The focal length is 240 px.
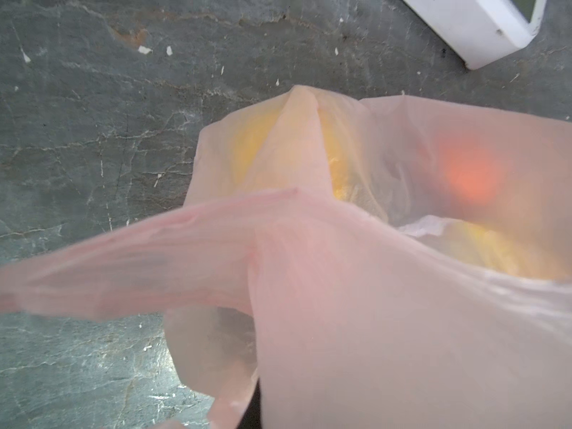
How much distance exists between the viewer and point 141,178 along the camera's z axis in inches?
6.04

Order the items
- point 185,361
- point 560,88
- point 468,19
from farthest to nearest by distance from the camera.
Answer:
point 560,88 > point 468,19 > point 185,361

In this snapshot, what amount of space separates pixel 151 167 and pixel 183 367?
5.02 inches

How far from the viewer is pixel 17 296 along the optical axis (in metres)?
0.140

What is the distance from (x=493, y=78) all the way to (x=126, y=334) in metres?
0.397

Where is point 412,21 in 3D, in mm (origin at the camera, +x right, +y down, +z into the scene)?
(116, -165, 210)

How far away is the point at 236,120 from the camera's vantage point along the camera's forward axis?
0.168 meters

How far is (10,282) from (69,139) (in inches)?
3.18

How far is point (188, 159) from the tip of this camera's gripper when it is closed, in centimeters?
12.4

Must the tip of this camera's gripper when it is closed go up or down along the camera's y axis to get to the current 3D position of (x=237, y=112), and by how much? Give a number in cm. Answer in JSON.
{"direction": "up", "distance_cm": 11.4}

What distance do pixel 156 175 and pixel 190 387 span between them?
137 mm

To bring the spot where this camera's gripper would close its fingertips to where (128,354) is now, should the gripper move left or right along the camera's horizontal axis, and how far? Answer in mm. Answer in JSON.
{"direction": "left", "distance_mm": 101}

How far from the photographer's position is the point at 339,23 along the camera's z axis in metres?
0.188

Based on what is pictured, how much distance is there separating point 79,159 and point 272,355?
151 millimetres

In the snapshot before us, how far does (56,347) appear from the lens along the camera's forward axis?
0.482 feet

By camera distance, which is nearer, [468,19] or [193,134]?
[193,134]

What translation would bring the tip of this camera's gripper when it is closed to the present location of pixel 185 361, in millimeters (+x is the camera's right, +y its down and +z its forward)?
(-70, 47, 74)

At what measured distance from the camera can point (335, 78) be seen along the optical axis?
0.190 m

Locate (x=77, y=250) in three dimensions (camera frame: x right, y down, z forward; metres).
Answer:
(-0.124, 0.019, 0.146)

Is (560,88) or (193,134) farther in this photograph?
(560,88)

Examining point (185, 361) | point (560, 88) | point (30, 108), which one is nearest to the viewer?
point (30, 108)

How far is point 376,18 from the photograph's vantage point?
19.8 centimetres

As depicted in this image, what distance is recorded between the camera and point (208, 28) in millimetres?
158

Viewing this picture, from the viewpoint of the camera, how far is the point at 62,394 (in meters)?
0.150

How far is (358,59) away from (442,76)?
3.81 inches

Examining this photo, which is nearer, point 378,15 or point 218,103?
point 218,103

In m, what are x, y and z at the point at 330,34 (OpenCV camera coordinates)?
(0.036, -0.135, 0.186)
